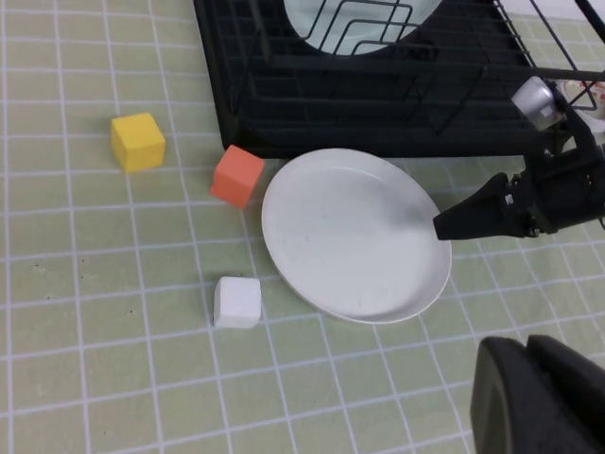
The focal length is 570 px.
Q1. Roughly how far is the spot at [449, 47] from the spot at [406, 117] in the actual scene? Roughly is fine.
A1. approximately 16 cm

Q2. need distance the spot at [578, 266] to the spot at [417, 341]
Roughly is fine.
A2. approximately 23 cm

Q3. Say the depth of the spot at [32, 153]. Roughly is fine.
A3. approximately 53 cm

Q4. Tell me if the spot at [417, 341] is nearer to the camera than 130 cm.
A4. yep

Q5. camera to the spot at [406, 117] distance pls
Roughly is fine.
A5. approximately 66 cm

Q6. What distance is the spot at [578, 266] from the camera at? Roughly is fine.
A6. approximately 63 cm

